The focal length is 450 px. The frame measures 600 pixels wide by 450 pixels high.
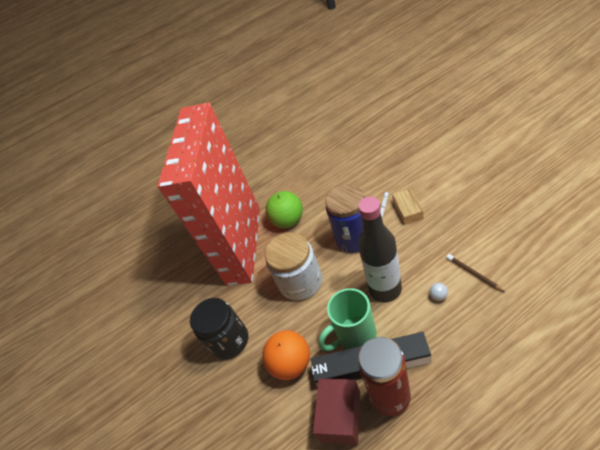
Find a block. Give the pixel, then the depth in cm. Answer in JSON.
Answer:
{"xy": [407, 207], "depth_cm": 89.1}

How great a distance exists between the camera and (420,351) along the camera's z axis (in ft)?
2.287

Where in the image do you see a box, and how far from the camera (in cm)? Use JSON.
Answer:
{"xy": [211, 194], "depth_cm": 75.7}

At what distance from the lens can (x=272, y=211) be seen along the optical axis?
0.925 metres

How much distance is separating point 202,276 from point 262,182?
0.893 ft

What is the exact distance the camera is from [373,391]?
607 mm

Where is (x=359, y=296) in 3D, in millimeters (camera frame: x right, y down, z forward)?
(97, 117, 733)

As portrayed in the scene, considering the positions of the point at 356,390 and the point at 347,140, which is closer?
the point at 356,390

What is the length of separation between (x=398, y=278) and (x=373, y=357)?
21.4 centimetres

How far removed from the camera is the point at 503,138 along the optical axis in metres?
0.980

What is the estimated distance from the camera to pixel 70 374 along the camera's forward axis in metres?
0.871

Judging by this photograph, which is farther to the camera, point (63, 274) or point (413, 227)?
point (63, 274)

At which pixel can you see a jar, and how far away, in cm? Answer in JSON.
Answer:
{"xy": [385, 375], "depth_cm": 56.8}

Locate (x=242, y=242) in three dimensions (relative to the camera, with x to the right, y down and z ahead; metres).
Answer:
(-0.110, 0.033, 0.877)

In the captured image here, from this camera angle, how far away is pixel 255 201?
995mm

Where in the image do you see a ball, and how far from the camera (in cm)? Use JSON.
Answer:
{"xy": [439, 291], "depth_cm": 75.8}

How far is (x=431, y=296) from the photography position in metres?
0.771

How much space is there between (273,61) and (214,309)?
92.6 centimetres

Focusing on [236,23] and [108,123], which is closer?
[108,123]

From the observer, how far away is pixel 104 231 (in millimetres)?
1107

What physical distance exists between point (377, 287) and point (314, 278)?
0.118m
